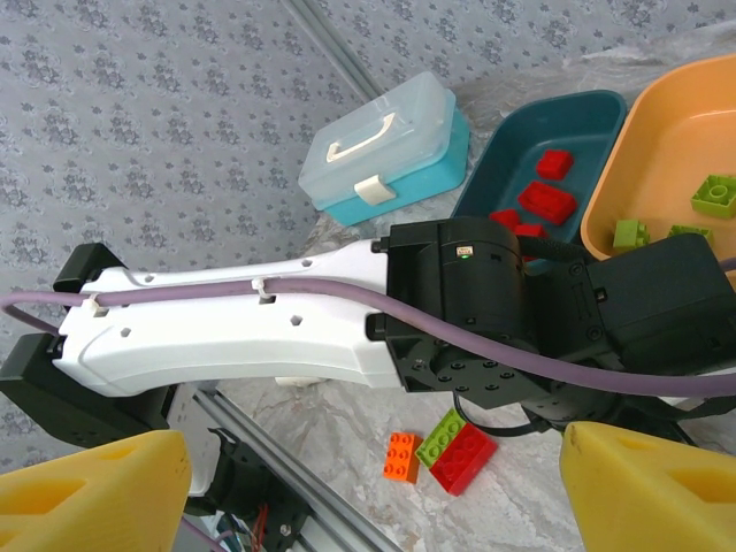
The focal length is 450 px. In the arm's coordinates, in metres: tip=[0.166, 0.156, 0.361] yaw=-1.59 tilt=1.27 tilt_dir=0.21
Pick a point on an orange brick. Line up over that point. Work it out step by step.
Orange brick: pixel (403, 462)
Going straight down, the gripper lands: below the picture
Error right in the picture ≈ -0.208 m
Error up in the picture ≈ 0.139 m
Picture right, in the arm's axes = (cos(yaw), sin(yaw)) = (cos(-1.59), sin(-1.59)) = (-0.019, -1.000)
Picture up, in the arm's axes = (-sin(yaw), cos(yaw)) = (1.000, -0.019)
Move = error right · picture right + error up · picture up = -0.208 · (-0.019, -1.000) + 0.139 · (1.000, -0.019) = (0.143, 0.205) m
New position = tip + move = (0.166, 0.156) + (0.143, 0.205) = (0.309, 0.361) m
Distance to move = √(0.143² + 0.205²) = 0.250 m
Lined up to begin with (within 0.02 m)? 0.250 ≥ 0.02, so no
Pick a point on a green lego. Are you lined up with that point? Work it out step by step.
Green lego: pixel (449, 428)
Going straight down, the gripper lands: below the picture
Error right in the picture ≈ -0.152 m
Error up in the picture ≈ 0.164 m
Picture right, in the arm's axes = (cos(yaw), sin(yaw)) = (cos(-1.59), sin(-1.59)) = (-0.019, -1.000)
Picture up, in the arm's axes = (-sin(yaw), cos(yaw)) = (1.000, -0.019)
Move = error right · picture right + error up · picture up = -0.152 · (-0.019, -1.000) + 0.164 · (1.000, -0.019) = (0.167, 0.149) m
New position = tip + move = (0.166, 0.156) + (0.167, 0.149) = (0.333, 0.305) m
Distance to move = √(0.167² + 0.149²) = 0.224 m
Lined up (within 0.02 m)? 0.224 ≥ 0.02, so no
